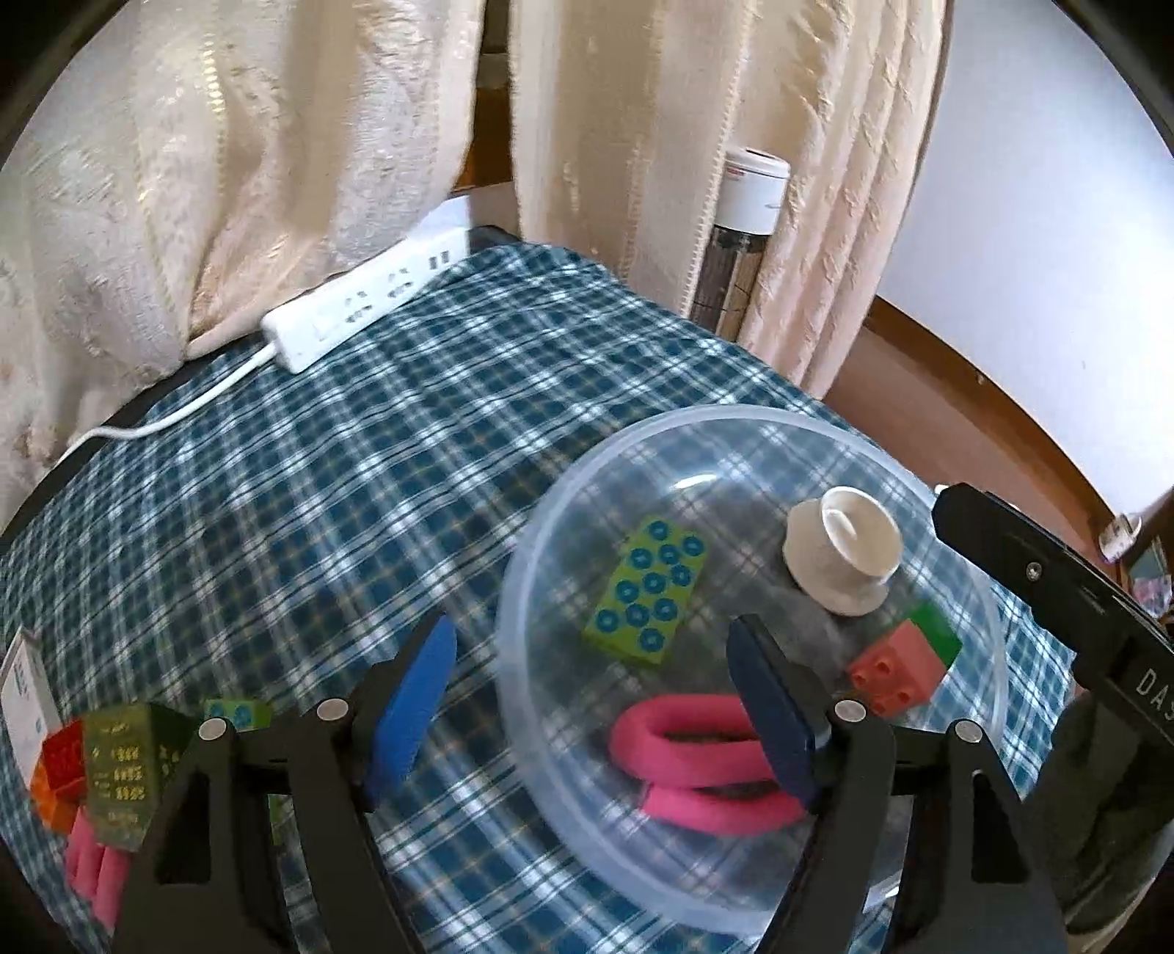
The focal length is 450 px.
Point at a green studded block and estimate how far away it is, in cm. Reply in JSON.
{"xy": [650, 590], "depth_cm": 16.9}
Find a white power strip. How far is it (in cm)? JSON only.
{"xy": [367, 299], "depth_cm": 28.3}
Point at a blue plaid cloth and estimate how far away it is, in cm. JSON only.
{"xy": [331, 475], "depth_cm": 21.0}
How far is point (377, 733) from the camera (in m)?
0.066
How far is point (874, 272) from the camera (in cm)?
98.0
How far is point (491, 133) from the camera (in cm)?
34.5
